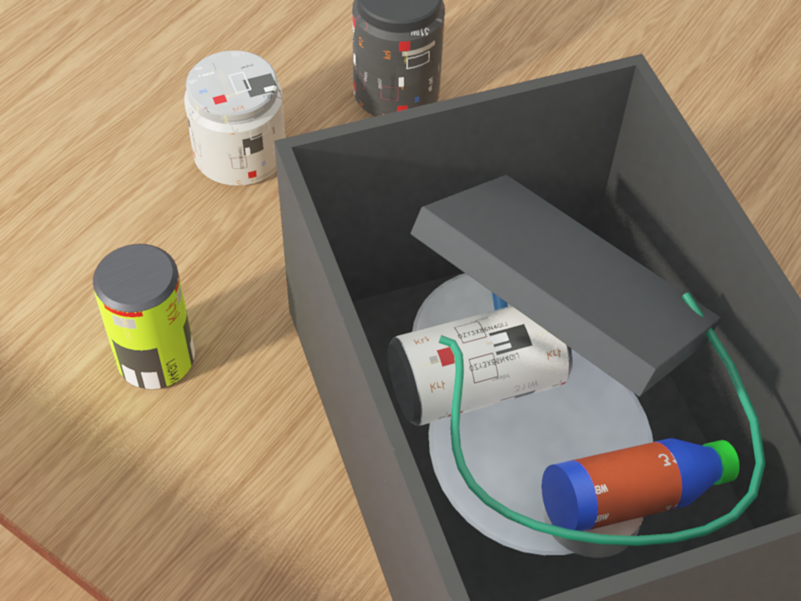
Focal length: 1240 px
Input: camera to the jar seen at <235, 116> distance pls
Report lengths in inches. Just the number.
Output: 43.2
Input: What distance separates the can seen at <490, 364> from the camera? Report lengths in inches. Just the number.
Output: 34.4
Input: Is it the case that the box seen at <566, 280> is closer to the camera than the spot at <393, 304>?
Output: yep
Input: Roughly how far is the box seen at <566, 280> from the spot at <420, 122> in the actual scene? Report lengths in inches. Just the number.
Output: 6.7
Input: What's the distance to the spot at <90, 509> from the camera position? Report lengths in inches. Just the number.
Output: 38.6
